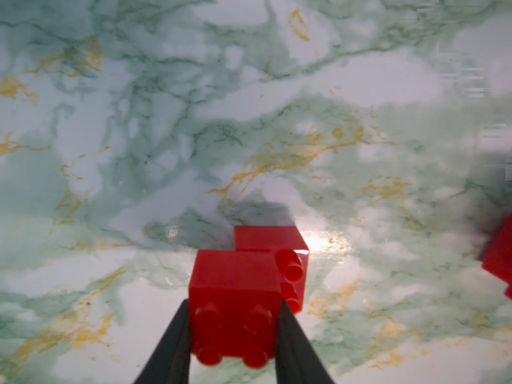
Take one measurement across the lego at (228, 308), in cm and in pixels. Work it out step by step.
Actual span ≈ 3.0 cm
Opposite edges: (189, 307), (279, 311)
Span in the image = √((279 − 189)² + (311 − 307)²) = 90 px
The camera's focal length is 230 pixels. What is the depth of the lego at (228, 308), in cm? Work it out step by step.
Distance = focal length × actual span / span in the image = 230 × 3.0 / 90 = 7.7 cm
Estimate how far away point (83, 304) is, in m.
0.13
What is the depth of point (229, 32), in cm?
9.7
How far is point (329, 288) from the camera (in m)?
0.13
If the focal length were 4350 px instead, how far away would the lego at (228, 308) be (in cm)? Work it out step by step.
Distance = focal length × actual span / span in the image = 4350 × 3.0 / 90 = 145.0 cm
